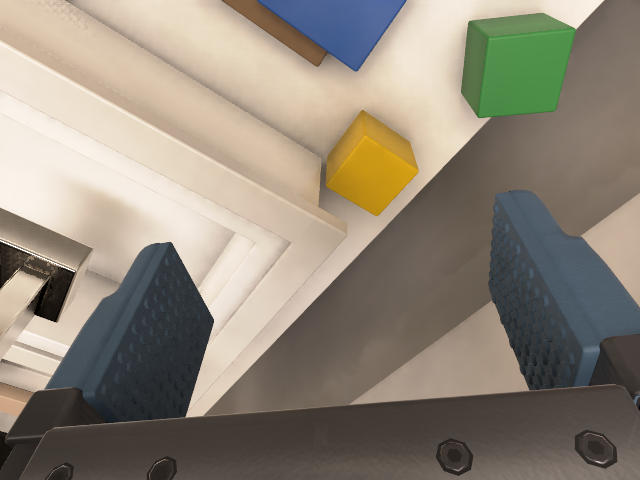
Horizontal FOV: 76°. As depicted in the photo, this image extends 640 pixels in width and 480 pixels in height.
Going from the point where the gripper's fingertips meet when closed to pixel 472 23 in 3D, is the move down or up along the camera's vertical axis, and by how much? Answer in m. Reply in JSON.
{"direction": "up", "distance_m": 0.166}

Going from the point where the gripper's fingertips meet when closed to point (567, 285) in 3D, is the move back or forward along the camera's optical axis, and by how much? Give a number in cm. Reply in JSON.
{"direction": "back", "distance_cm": 4.8}

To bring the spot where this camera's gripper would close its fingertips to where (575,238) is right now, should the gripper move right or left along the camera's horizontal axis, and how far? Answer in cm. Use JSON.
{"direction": "right", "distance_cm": 5.3}

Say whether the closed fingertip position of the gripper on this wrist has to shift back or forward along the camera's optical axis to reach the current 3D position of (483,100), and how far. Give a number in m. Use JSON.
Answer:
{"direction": "forward", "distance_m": 0.160}

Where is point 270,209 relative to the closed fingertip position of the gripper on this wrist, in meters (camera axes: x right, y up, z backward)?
(-0.039, 0.029, -0.151)

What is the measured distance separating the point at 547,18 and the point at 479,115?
0.08 metres

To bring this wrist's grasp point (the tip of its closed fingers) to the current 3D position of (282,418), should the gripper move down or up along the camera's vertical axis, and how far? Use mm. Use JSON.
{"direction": "down", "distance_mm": 20}

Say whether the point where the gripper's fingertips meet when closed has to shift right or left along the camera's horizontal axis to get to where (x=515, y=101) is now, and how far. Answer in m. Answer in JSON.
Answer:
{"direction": "right", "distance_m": 0.133}

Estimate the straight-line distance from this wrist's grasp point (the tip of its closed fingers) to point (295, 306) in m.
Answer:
0.39

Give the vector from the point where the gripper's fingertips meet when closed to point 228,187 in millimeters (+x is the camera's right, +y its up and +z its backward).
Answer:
(-65, 43, -142)

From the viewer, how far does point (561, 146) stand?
59.4 centimetres

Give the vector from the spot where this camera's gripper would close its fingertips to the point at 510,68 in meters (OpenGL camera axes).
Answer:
(0.124, 0.124, -0.146)

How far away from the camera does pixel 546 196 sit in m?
0.57

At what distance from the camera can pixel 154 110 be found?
0.28m

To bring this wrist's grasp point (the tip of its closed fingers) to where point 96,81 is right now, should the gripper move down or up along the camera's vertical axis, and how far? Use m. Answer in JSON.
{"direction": "up", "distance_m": 0.103}

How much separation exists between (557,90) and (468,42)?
0.242ft

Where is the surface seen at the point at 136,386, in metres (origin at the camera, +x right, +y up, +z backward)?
(-0.045, -0.036, -0.100)

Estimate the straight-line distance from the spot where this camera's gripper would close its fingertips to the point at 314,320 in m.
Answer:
0.95

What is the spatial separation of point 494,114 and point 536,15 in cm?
7.8

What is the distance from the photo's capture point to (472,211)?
27.70 inches
